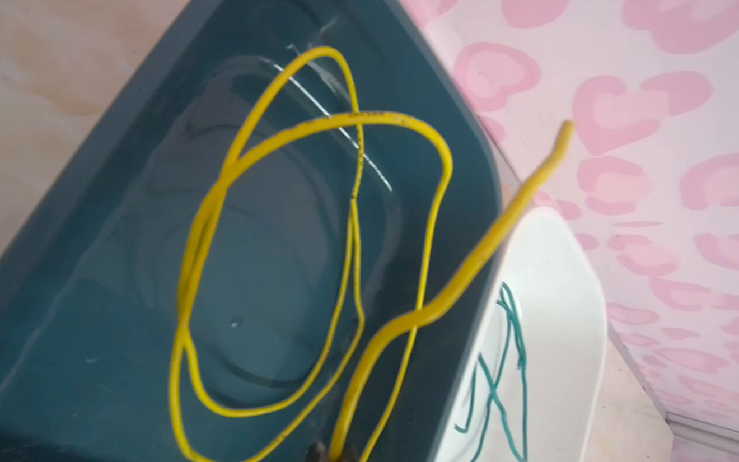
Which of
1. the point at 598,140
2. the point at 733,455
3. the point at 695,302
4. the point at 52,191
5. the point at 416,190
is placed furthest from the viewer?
the point at 733,455

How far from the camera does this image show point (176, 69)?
0.095 metres

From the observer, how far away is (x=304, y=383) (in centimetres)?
19.1

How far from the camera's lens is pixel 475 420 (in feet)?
0.974

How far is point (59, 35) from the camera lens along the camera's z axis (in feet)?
0.409

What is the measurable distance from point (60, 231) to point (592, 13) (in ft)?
0.926

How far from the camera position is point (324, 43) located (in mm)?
162

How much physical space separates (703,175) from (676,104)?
70 millimetres

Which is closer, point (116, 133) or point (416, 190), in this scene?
point (116, 133)

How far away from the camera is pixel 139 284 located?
0.140m

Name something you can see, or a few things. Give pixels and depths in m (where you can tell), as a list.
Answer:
- dark blue bin (37, 350): 0.115 m
- yellow cable (386, 117)

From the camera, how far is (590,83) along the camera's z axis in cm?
27.7

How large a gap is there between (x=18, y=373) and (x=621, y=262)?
499 mm

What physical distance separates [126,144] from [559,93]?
290 millimetres

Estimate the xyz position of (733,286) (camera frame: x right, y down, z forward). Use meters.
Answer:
(0.338, 0.050, 0.394)

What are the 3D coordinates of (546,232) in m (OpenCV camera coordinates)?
(0.109, 0.002, 0.253)

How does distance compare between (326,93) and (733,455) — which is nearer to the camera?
(326,93)

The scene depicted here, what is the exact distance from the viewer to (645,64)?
255mm
